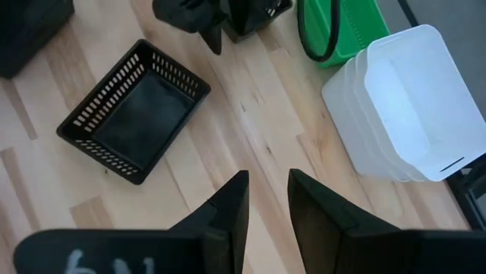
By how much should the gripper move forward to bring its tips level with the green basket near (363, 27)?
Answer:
Around 375 mm forward.
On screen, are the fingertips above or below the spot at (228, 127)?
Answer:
In the frame, the fingertips are below the spot at (228, 127).
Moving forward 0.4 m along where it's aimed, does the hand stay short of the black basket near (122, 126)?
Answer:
no
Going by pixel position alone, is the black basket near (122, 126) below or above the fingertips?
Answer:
In the shot, the black basket near (122, 126) is above the fingertips.
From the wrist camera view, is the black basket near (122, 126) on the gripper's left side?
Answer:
yes
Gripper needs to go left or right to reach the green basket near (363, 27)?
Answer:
That's right.
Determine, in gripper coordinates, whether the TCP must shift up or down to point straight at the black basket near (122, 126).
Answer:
Shift down.
